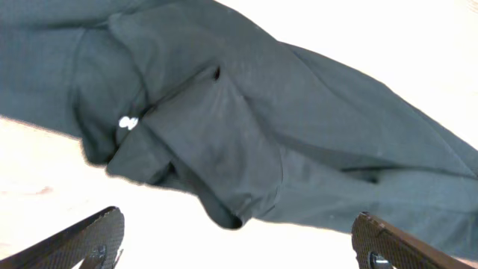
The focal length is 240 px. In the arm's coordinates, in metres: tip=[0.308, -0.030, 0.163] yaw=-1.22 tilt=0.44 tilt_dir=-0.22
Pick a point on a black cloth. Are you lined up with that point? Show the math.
Black cloth: at (272, 133)
Spot straight below the gripper: (200, 155)
Error right in the image ≈ 0.083 m
Error up in the image ≈ 0.020 m
Image right, in the arm's axes = (cos(yaw), sin(yaw)) = (cos(-1.22), sin(-1.22)) = (0.344, -0.939)
Image up, in the arm's axes = (-sin(yaw), cos(yaw)) = (0.939, 0.344)
Move = error right × image right + error up × image up = 0.083 × (0.344, -0.939) + 0.020 × (0.939, 0.344) = (0.047, -0.071) m
Target = tip + move = (0.308, -0.030) + (0.047, -0.071) = (0.355, -0.101) m
Distance to move = √(0.047² + (-0.071)²) = 0.085 m
Lined up (within 0.02 m)? 0.085 ≥ 0.02, so no
